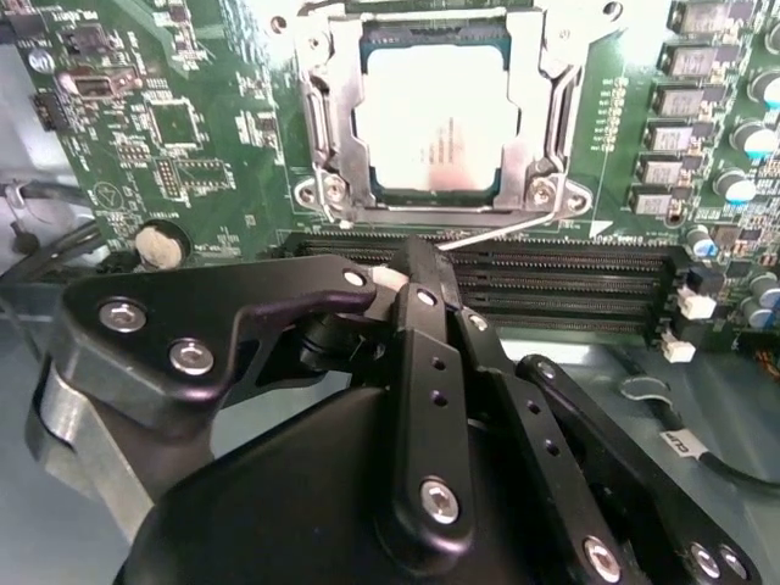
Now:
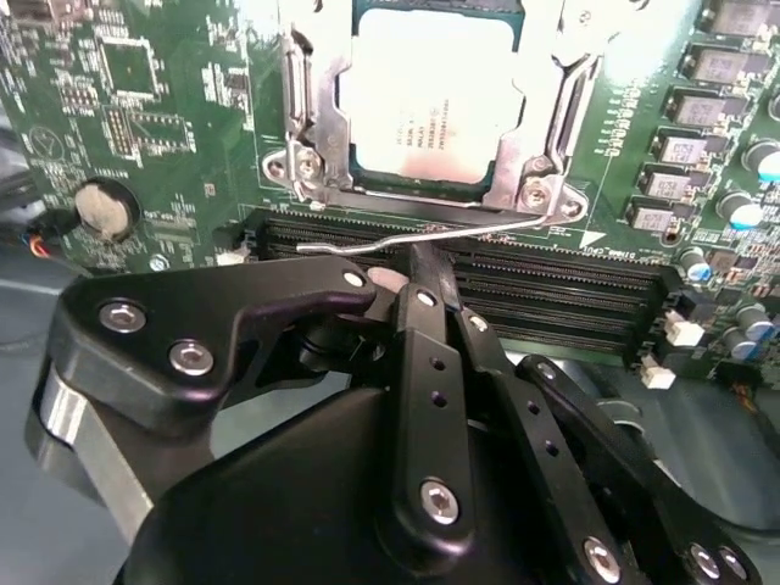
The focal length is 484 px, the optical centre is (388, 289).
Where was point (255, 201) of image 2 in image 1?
[290, 226]
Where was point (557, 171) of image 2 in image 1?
[558, 170]
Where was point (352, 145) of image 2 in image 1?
[372, 168]
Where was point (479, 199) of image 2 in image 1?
[490, 203]
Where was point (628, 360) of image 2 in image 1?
[649, 337]
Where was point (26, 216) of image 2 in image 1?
[94, 260]
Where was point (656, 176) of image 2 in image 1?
[650, 164]
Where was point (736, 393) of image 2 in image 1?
[760, 360]
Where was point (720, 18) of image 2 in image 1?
[687, 20]
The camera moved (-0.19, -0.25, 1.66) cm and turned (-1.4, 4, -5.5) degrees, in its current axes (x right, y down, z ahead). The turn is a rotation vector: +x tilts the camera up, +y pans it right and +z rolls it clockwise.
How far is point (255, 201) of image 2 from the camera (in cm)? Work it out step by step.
In image 1: (290, 226)
Lens distortion: small
With the camera's turn undone = (290, 226) rotated by (1.4, -4, 5.5) degrees = (261, 202)
Shift in x = 261 - 255 = 6 px, too small to triangulate
Depth by eye ≈ 16.8 cm
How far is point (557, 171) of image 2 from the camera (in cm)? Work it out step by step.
In image 1: (558, 170)
Lens distortion: small
With the camera's turn undone = (558, 170) rotated by (1.4, -4, 5.5) degrees = (533, 175)
Shift in x = 533 - 557 = -24 px
Pixels from centre = 533 - 388 = 145 px
Depth = (focal length × move right - pixels from centre × move ahead) / shift = (484 × (-0.19) - 145 × 1.66) / (-24) = (-91.96 - 240.7) / (-24) = -332.66 / (-24) = 13.9 cm
